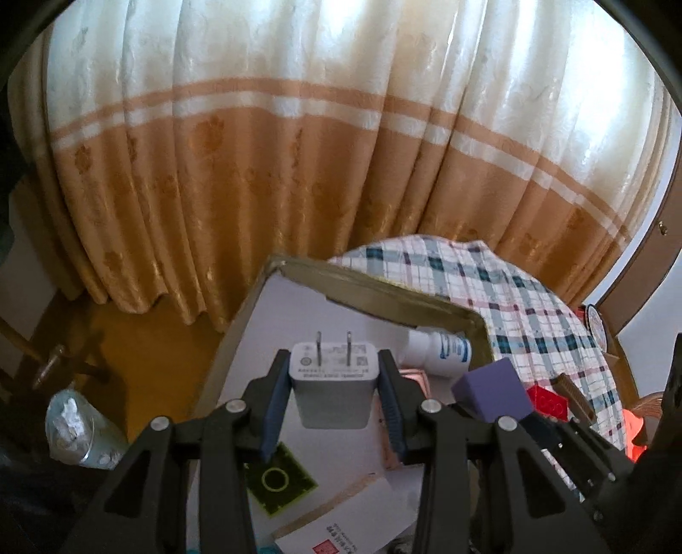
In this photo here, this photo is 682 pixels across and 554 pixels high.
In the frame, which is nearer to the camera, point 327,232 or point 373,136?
point 373,136

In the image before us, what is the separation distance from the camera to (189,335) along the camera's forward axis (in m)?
0.793

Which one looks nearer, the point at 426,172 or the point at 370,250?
the point at 370,250

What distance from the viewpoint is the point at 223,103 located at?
1.213 feet

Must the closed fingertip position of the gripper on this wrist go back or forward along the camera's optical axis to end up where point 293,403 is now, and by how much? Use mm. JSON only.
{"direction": "forward", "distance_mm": 36}

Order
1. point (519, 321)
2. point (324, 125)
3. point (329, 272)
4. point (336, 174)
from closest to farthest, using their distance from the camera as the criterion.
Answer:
point (329, 272)
point (519, 321)
point (324, 125)
point (336, 174)

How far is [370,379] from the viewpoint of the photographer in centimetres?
9.9

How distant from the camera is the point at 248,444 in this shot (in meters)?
0.064

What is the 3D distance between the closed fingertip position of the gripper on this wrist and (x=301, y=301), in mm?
95

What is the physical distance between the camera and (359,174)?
44.3cm

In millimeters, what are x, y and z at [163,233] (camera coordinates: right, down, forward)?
(-428, -147, 547)

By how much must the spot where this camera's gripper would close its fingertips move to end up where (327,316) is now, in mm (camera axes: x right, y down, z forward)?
(-4, -13, 89)

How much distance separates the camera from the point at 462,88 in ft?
0.978

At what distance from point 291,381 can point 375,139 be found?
1.402ft

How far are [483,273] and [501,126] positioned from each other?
29.3cm

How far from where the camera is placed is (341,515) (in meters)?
0.107

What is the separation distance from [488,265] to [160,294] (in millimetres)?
1037

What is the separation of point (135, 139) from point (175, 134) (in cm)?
11.3

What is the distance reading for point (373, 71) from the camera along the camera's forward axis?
11.89 inches

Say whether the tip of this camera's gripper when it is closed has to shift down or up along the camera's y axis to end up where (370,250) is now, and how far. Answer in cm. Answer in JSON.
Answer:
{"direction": "up", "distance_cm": 8.4}

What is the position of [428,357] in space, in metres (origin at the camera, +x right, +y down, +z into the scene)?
(0.074, 0.052, 0.189)

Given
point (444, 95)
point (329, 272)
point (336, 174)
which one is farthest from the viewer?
point (336, 174)

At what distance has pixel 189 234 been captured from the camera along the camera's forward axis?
1.742ft

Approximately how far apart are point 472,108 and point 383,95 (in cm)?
15.7

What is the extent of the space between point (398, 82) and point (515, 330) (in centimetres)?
42.0

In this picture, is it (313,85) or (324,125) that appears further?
(324,125)

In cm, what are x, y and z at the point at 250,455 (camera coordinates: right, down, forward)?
(-2.4, 4.9, 6.3)
